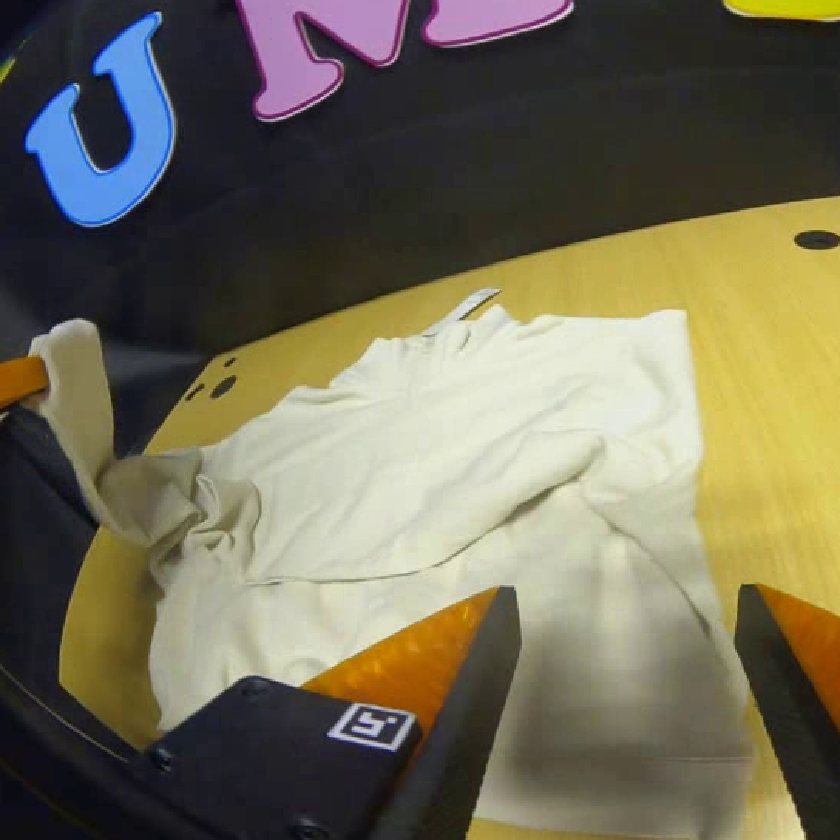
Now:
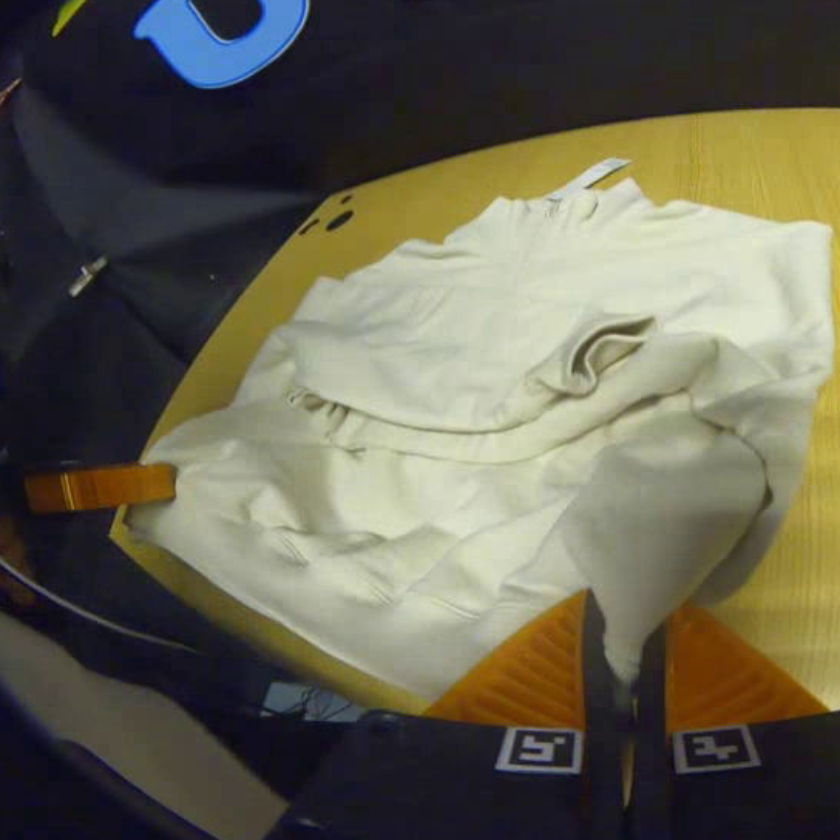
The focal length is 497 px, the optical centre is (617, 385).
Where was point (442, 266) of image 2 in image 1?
[331, 409]
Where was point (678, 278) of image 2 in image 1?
[554, 386]
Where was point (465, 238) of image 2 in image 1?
[349, 380]
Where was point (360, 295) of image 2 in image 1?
[256, 446]
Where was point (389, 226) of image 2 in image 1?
[276, 385]
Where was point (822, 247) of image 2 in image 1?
[680, 331]
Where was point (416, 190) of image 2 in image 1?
[299, 342]
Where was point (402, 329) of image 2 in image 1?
[302, 473]
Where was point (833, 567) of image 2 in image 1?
hidden
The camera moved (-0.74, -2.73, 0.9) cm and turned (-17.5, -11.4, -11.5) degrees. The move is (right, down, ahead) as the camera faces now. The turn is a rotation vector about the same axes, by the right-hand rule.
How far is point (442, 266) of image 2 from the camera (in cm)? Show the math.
In image 1: (331, 409)
Lens distortion: too large to triangulate
Estimated depth ≈ 47.3 cm
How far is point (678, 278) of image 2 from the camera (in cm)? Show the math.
In image 1: (554, 386)
Lens distortion: too large to triangulate
Estimated depth ≈ 36.6 cm
